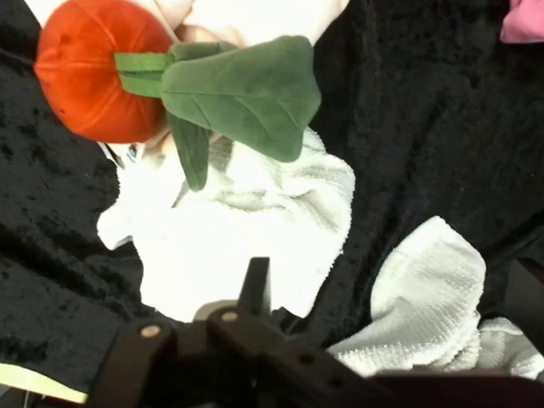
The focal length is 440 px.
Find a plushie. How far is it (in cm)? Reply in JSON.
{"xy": [129, 83], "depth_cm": 23.5}
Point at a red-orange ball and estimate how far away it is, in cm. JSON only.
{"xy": [100, 26], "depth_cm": 23.5}
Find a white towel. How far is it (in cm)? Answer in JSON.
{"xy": [424, 334], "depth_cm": 31.3}
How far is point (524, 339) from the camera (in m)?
0.355
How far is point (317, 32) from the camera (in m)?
0.291
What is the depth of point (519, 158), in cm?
34.0
